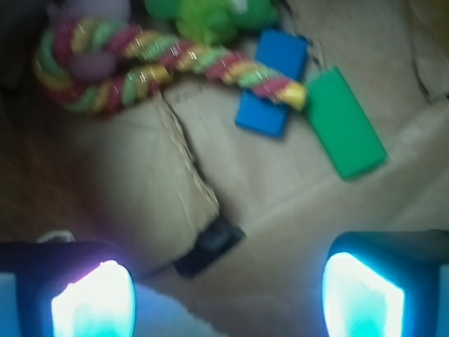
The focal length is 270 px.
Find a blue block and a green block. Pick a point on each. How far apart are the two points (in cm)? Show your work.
Blue block: pixel (282, 52), depth ≈ 17.2 cm
Green block: pixel (335, 114), depth ≈ 16.5 cm
Difference in the image plane ≈ 5.1 cm
Depth difference = 17.2 − 16.5 = 0.7 cm
Straight-line distance = √(difference in the image plane² + depth difference²) = √(5.1² + 0.7²) = 5.1 cm
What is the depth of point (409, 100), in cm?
17.5
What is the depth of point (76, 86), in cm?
16.3
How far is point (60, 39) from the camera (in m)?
0.138
